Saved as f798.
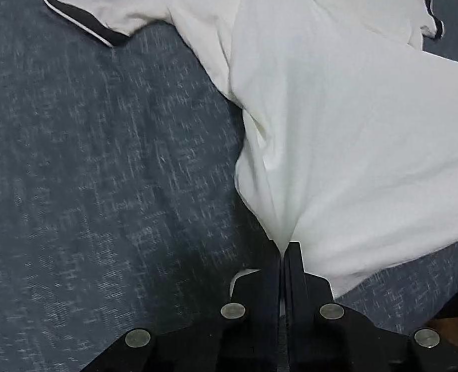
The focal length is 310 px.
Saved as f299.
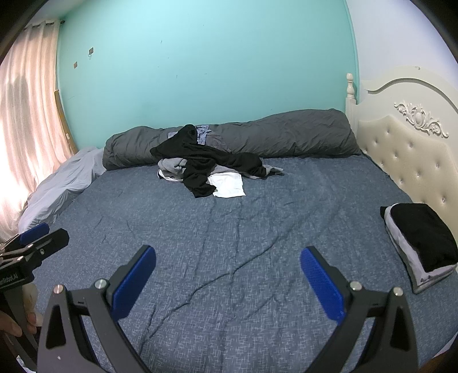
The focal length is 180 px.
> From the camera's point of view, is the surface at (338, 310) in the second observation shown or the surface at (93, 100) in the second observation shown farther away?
The surface at (93, 100) in the second observation shown is the more distant one.
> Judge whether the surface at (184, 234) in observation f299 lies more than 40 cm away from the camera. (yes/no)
yes
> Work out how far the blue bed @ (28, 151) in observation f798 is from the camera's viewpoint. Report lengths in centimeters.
22.7 cm.
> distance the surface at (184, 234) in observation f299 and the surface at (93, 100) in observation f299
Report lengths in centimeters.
Looks like 164.6 cm.
